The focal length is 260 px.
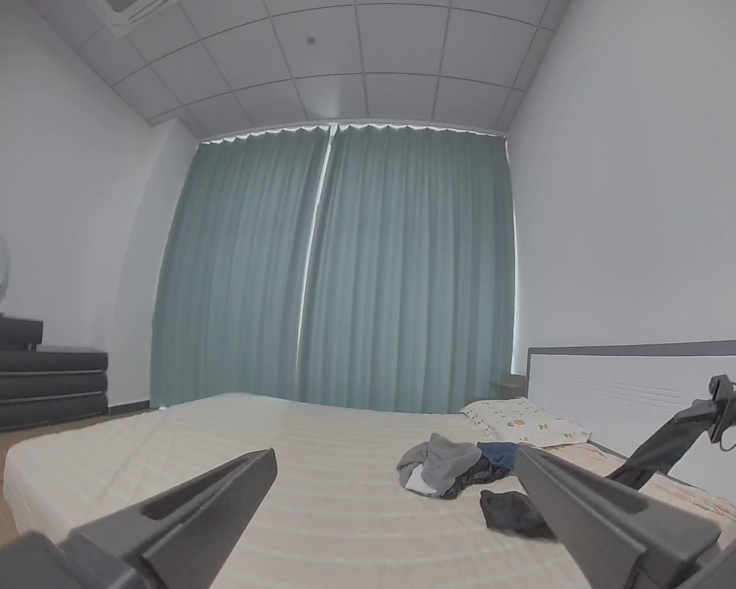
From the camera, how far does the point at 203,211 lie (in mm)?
2384

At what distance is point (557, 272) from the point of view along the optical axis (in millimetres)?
1314

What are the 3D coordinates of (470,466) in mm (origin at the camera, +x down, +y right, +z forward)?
(501, 296, 628)

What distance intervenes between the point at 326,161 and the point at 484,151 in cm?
148.4

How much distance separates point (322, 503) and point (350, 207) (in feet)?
6.855

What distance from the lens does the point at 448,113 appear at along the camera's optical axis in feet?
6.902

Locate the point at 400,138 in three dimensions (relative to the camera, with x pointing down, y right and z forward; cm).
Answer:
(-149.0, 28.0, 230.0)

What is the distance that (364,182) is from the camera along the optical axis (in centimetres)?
223.0

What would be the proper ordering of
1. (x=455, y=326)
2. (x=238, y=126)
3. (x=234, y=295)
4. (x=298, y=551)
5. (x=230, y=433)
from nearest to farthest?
(x=298, y=551) < (x=230, y=433) < (x=455, y=326) < (x=234, y=295) < (x=238, y=126)

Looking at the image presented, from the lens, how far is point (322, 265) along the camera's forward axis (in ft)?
6.941

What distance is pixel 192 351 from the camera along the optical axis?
6.979ft

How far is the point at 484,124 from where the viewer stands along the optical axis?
6.982ft

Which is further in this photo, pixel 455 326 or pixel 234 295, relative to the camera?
pixel 234 295

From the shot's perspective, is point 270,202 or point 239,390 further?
point 270,202

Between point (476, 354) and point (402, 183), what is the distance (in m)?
1.555

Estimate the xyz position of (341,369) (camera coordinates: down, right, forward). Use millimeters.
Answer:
(569, -212, 1939)

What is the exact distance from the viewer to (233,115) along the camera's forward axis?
7.427 feet

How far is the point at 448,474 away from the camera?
0.577m

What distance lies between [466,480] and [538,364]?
106.9cm

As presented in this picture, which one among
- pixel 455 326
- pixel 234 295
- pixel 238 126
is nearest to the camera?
pixel 455 326

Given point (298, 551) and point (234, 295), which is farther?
point (234, 295)

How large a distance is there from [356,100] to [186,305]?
2.420 metres

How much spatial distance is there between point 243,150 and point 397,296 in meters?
2.239
